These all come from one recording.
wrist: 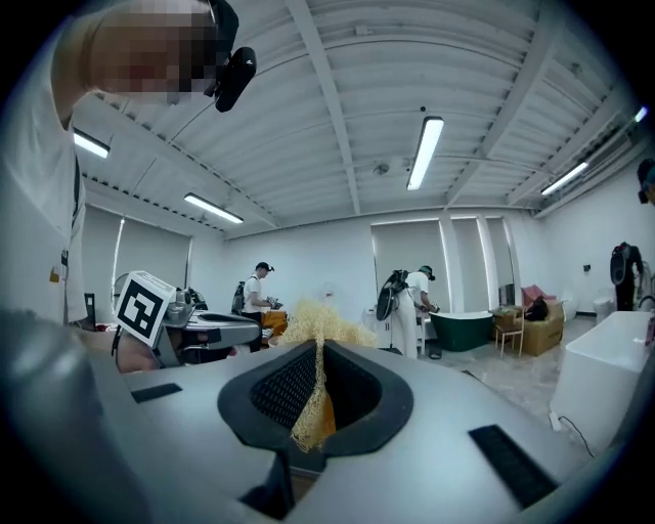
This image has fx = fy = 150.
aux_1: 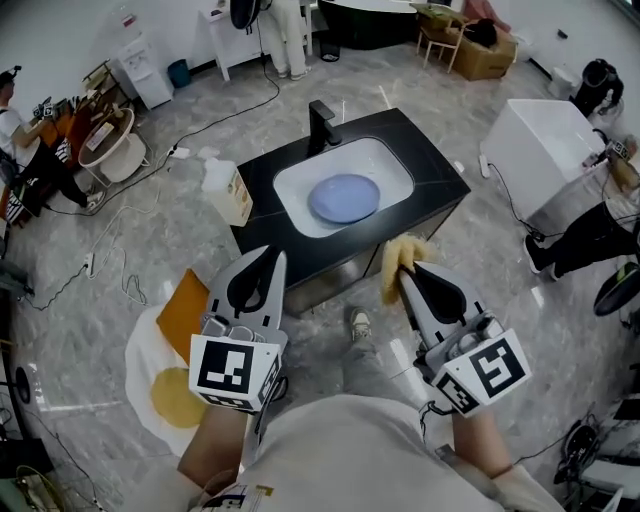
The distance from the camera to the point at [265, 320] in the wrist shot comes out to 2.92 m.
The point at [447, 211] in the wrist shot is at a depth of 2.66 m.
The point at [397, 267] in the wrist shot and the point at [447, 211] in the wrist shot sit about 1.64 m from each other.
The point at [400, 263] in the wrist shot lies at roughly 2.87 m from the camera.
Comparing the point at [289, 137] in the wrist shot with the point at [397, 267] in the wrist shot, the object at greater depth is the point at [397, 267] in the wrist shot.
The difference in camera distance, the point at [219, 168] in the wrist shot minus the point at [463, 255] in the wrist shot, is -0.94 m.
